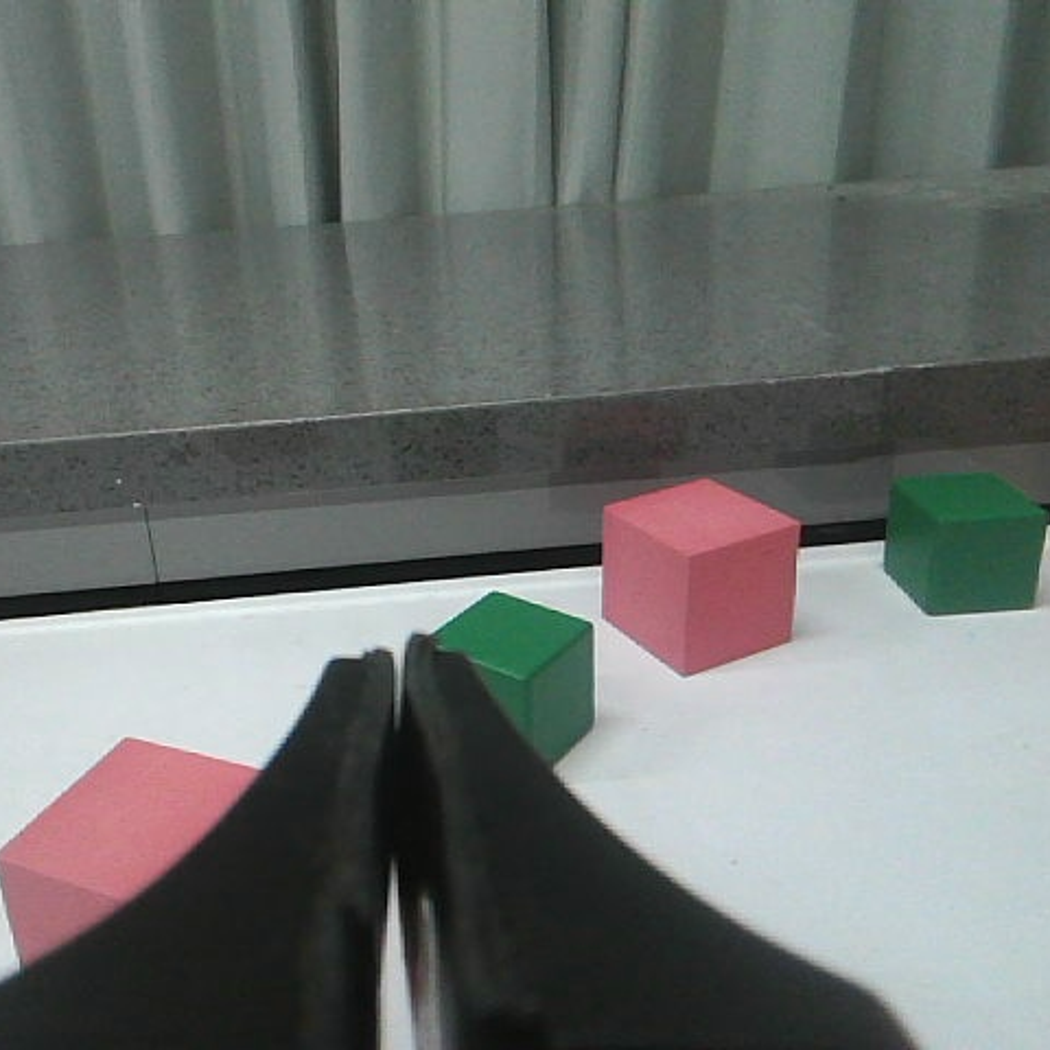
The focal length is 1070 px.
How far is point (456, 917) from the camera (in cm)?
6.9
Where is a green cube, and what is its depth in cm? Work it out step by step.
Location: (965, 534)
Opposite edges: (965, 473), (965, 611)
Apparent size = 611 - 473 = 138 px
True size ≈ 6.6 cm
Depth = focal length × true size / apparent size = 1070 × 6.6 / 138 = 51.2 cm
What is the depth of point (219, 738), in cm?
45.2
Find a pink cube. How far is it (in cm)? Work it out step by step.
Location: (696, 556)
Opposite edges: (602, 573), (794, 579)
Apparent size = √((794 - 602)² + (579 - 573)²) = 192 px
True size ≈ 8.3 cm
Depth = focal length × true size / apparent size = 1070 × 8.3 / 192 = 46.3 cm
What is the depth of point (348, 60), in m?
1.03
